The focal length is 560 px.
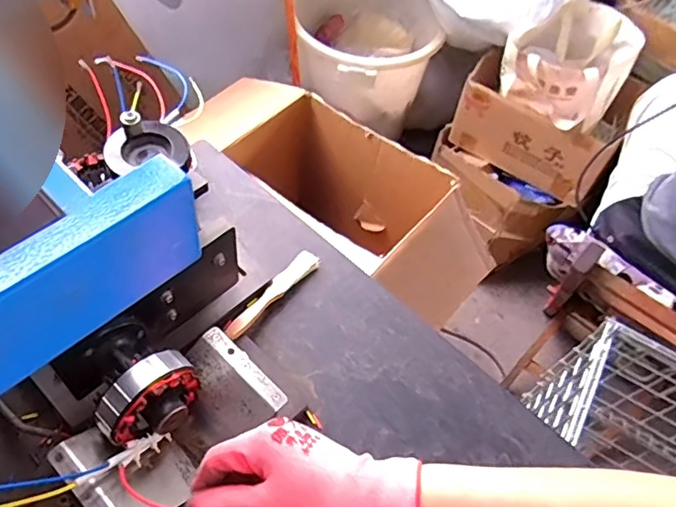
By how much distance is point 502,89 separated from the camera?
1.386 m

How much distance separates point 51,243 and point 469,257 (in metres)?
1.042

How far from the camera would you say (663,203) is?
1.016 metres

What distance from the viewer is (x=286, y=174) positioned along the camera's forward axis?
1.354m

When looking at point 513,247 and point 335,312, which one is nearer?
point 335,312

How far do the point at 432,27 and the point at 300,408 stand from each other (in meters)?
1.379

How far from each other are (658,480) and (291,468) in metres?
0.218

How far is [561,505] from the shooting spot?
1.048ft

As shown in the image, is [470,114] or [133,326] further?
[470,114]

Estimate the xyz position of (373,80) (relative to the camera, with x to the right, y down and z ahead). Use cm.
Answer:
(7.8, -40.7, 142.2)

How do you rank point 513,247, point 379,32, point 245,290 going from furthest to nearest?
point 379,32
point 513,247
point 245,290

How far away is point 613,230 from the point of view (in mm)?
1058

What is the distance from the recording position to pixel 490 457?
1.747 feet

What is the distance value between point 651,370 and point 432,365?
47.9cm

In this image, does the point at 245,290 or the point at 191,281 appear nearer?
the point at 191,281

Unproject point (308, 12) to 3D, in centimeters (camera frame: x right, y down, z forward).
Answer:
(-9.0, -65.2, 163.2)

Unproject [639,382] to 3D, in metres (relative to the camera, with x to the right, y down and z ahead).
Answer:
(0.472, 0.208, 0.906)

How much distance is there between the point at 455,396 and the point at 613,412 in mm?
577

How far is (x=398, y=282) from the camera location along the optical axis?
104.4 cm

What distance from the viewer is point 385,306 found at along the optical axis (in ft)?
2.038

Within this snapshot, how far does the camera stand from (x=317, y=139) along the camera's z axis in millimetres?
1313

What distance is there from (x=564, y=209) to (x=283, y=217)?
0.997m

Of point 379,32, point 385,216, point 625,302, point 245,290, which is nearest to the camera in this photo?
point 245,290
